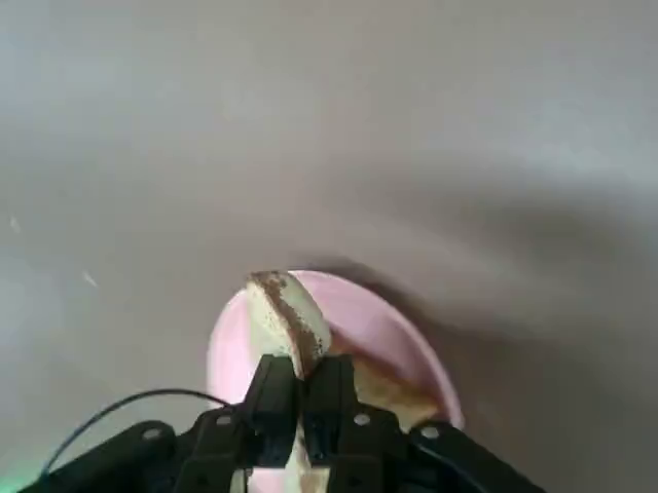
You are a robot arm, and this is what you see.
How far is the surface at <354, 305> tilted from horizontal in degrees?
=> 34
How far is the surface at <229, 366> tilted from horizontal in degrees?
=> 42
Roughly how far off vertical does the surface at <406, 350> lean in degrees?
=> 61
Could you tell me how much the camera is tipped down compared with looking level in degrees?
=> 59
